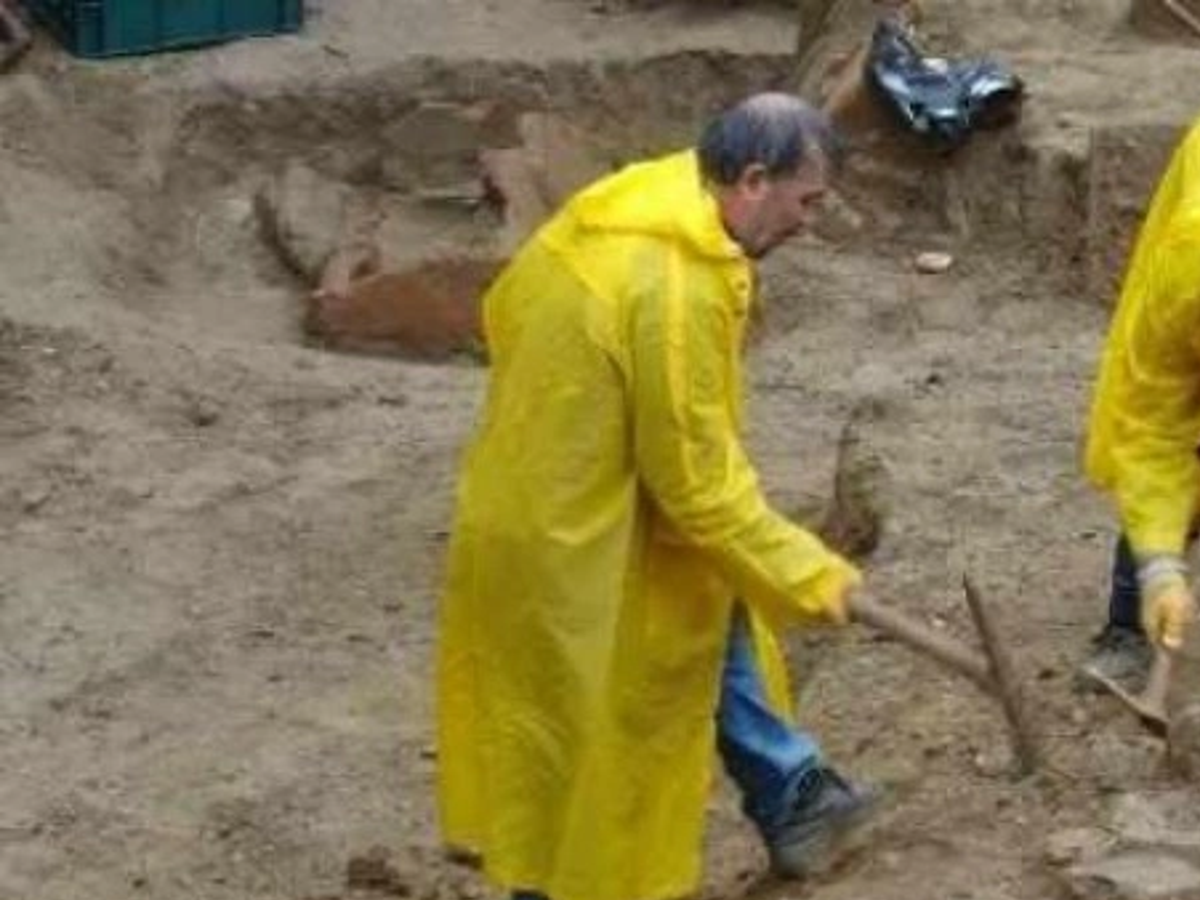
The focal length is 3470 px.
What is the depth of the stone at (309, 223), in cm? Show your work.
Edge pixels: (303, 161), (303, 280)
Actual span ≈ 35.0 cm
Span in the image = 280 - 161 = 119 px
Distance from the camera = focal length × actual span / span in the image = 3470 × 35.0 / 119 = 1020.6 cm
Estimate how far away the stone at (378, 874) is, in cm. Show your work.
Edge pixels: (345, 880), (410, 881)
Actual span ≈ 12.3 cm
Span in the image = √((410 - 345)² + (881 - 880)²) = 65 px
Distance from the camera = focal length × actual span / span in the image = 3470 × 12.3 / 65 = 656.6 cm
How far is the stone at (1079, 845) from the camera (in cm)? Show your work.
Edge pixels: (1043, 852), (1110, 838)
Actual span ≈ 11.2 cm
Span in the image = √((1110 - 1043)² + (852 - 838)²) = 68 px
Distance from the camera = focal length × actual span / span in the image = 3470 × 11.2 / 68 = 571.5 cm
